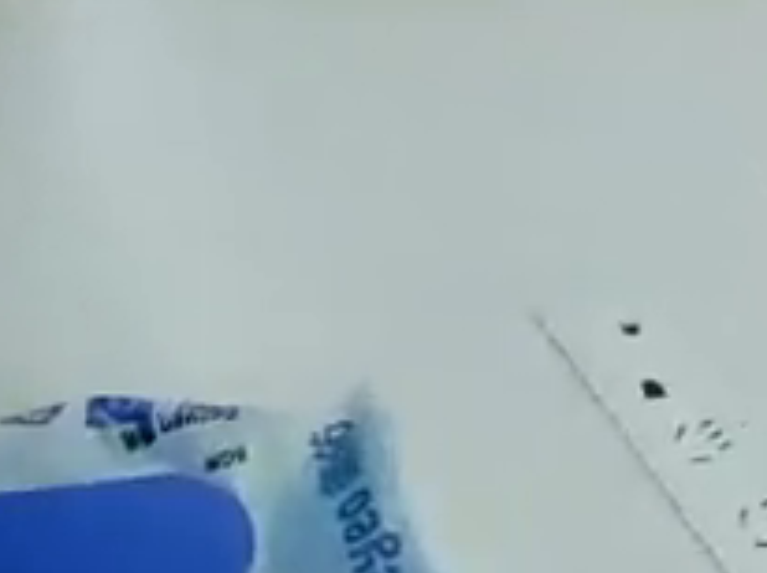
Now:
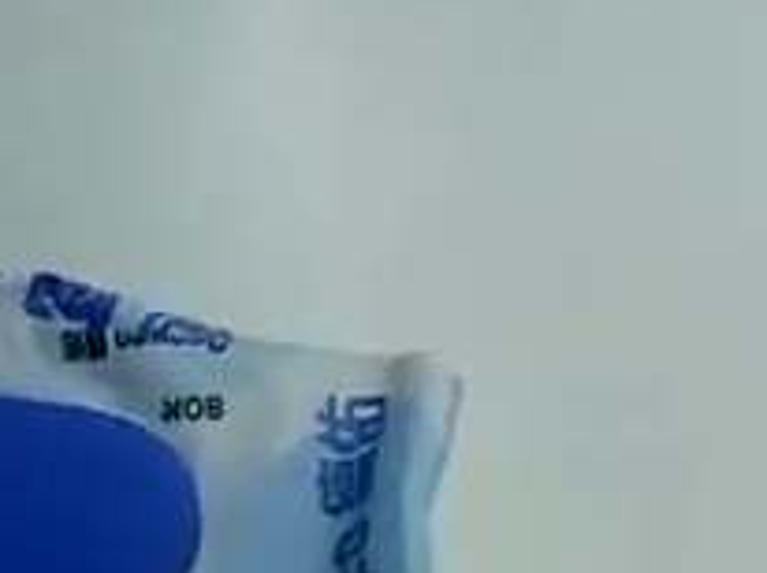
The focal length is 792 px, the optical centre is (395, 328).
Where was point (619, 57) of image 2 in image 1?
[268, 174]
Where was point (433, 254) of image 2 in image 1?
[78, 369]
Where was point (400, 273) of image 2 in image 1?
[52, 387]
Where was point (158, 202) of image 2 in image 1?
out of view
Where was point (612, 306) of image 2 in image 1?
[207, 389]
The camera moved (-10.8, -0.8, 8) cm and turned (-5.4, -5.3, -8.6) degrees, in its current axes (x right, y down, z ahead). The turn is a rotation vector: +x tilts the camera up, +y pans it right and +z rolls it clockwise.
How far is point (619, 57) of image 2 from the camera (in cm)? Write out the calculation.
Same point in image 1: (268, 174)
Lens distortion: too large to triangulate
Estimated depth ≈ 31.2 cm
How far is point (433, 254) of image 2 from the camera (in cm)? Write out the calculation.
Same point in image 1: (78, 369)
Lens distortion: too large to triangulate
Estimated depth ≈ 22.6 cm
